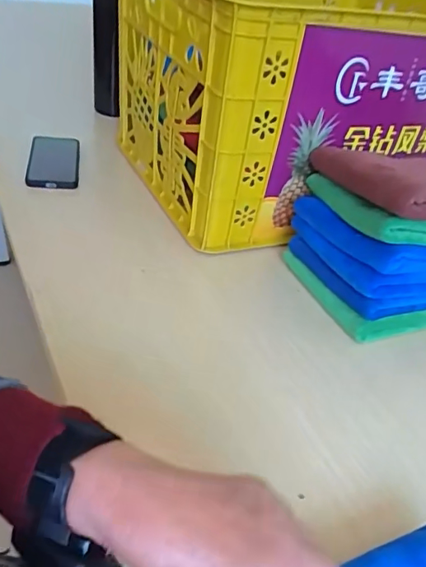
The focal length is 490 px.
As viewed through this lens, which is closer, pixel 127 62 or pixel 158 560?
pixel 158 560

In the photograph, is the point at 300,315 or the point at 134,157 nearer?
the point at 300,315

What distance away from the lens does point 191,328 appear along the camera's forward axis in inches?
24.93

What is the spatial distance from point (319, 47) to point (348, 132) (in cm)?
10.7

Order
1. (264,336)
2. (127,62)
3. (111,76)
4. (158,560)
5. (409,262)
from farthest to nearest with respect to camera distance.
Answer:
(111,76) > (127,62) > (264,336) > (409,262) > (158,560)

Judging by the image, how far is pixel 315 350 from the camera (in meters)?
0.568

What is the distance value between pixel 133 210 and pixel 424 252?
424 millimetres

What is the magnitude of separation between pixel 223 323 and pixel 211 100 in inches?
10.28

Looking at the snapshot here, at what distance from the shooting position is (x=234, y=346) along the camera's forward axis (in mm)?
617

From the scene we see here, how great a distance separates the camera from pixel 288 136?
624 mm

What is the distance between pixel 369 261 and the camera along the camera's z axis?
1.814ft

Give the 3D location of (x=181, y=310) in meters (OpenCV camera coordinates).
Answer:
(-0.040, 0.037, 0.641)

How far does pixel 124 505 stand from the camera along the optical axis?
0.231m

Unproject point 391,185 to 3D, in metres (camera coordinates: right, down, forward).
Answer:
(0.189, -0.101, 0.530)

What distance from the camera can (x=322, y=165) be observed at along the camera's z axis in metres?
0.649

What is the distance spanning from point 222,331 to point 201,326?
0.028 m

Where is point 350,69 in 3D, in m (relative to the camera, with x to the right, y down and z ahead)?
(0.163, -0.249, 0.611)

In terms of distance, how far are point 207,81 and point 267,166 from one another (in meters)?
0.120

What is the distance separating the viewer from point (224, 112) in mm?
585

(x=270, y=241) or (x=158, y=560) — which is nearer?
(x=158, y=560)

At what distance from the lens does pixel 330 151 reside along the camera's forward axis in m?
0.639

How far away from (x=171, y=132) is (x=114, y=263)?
0.199 metres

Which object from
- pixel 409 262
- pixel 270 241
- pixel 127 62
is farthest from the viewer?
pixel 127 62
